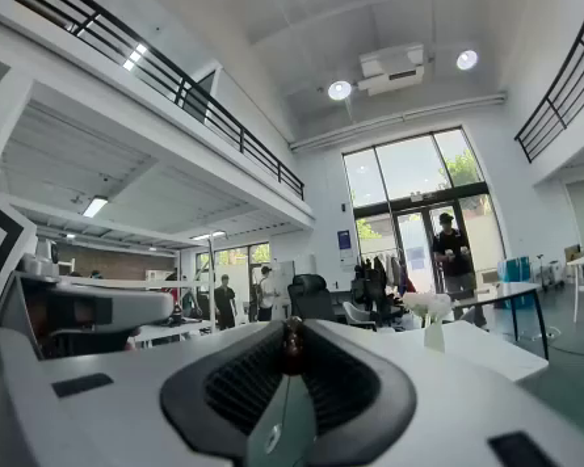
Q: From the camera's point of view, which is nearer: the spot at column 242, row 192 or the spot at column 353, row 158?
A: The spot at column 242, row 192
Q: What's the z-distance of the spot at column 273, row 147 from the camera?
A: 463 cm
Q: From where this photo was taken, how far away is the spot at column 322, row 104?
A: 502 cm
